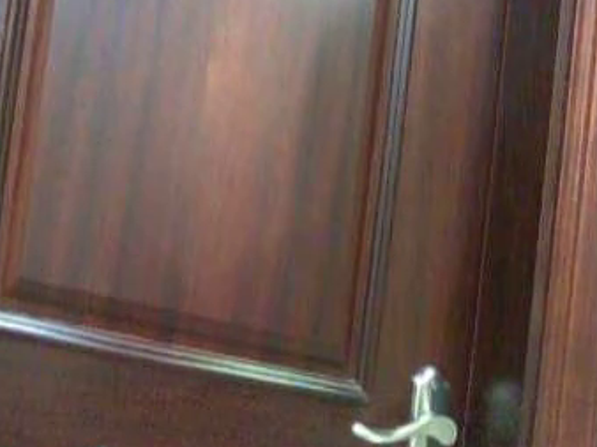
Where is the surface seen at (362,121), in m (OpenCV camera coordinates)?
(0.069, -0.085, 0.675)

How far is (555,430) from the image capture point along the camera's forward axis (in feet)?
1.891

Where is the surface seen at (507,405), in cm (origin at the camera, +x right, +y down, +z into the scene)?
(20.9, 14.0, 61.2)

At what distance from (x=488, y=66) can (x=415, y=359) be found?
0.270 m

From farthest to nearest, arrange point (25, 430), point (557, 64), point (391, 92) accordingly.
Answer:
point (391, 92), point (557, 64), point (25, 430)

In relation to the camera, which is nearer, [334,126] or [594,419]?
[594,419]

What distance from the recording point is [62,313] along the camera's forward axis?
0.570 m

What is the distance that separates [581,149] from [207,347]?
15.82 inches

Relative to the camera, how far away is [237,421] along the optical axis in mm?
607

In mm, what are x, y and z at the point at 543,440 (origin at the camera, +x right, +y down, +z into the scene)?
(230, 156, 576)

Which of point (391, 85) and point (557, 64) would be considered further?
point (391, 85)

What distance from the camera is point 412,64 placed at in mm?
694

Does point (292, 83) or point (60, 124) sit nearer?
point (60, 124)

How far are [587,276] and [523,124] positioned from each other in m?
0.141

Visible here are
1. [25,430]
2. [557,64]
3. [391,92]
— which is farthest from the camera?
[391,92]

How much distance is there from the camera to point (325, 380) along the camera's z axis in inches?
25.10

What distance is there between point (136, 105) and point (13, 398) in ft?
0.866

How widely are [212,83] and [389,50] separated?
20.6 centimetres

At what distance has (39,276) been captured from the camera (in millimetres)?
567

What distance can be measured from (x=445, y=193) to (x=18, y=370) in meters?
0.492

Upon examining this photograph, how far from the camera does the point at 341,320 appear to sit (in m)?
0.650

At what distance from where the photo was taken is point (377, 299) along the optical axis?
66.1 centimetres

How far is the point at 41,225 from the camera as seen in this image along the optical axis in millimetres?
572
